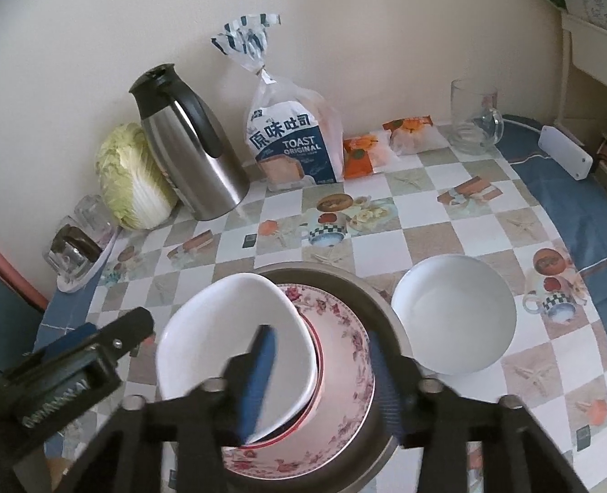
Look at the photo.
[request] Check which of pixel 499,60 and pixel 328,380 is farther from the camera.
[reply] pixel 499,60
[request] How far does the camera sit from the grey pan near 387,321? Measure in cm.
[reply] 21.0
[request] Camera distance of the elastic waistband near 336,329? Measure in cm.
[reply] Elastic waistband not visible
